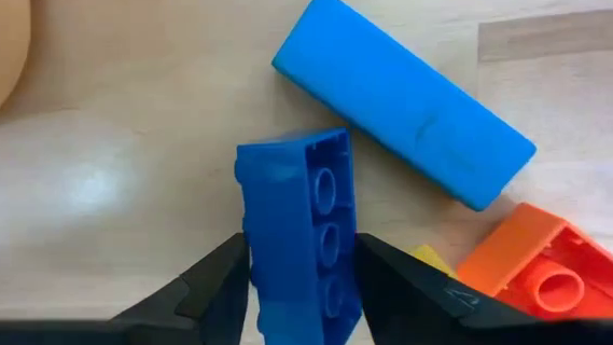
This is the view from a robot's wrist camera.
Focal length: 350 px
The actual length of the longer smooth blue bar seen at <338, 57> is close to 7.4 cm.
